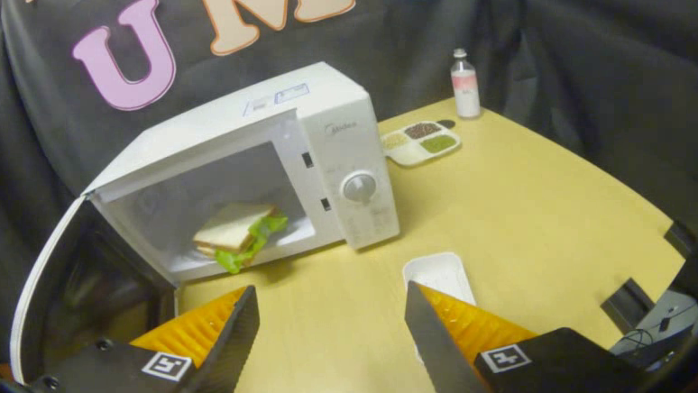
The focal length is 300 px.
Which is nearest the camera out of the white tray seen at (x=438, y=273) and the microwave seen at (x=252, y=173)?
The white tray.

The divided dish seen at (x=420, y=142) is how far from the camera?
Around 60 centimetres.

Does the wooden table seen at (x=542, y=218) appear deeper in the image than the small bottle seen at (x=465, y=85)?
No.

How much distance separates the camera from the sandwich seen at (x=236, y=233)?
Around 41 centimetres.

